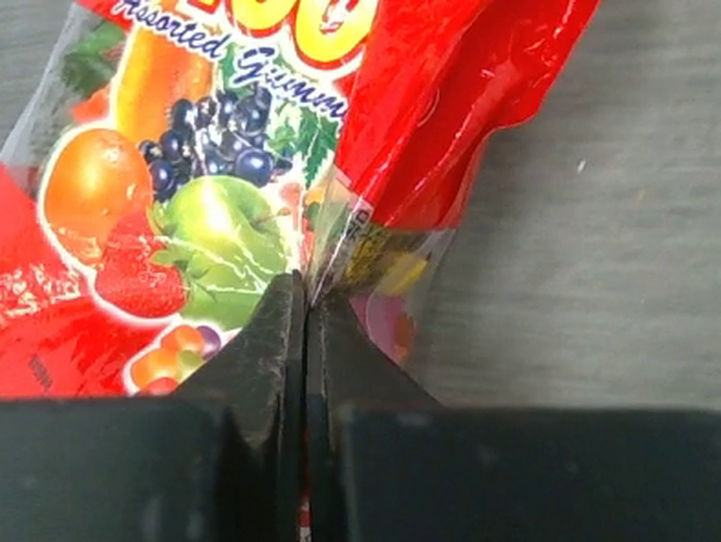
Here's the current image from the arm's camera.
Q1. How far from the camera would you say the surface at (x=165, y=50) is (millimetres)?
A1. 161

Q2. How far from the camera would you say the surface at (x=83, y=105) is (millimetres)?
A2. 173

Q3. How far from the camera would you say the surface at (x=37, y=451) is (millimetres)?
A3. 33

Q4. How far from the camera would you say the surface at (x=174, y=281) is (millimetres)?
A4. 161

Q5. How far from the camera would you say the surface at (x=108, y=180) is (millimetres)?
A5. 168

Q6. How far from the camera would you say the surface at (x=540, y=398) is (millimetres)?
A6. 191

